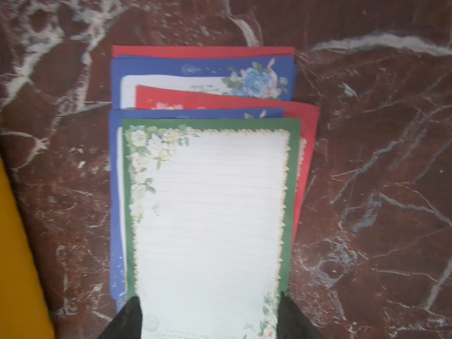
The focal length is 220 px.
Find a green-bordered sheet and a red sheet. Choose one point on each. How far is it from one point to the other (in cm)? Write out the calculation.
Green-bordered sheet: at (210, 180), depth ≈ 21.3 cm
Red sheet: at (152, 98), depth ≈ 21.2 cm
Offset in the image plane ≈ 9.3 cm
Depth offset = 21.3 - 21.2 = 0.1 cm
Distance = √(offset in the image plane² + depth offset²) = √(9.3² + 0.1²) = 9.3 cm
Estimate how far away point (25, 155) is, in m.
0.25
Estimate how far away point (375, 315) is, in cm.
20.7
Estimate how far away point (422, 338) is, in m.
0.20
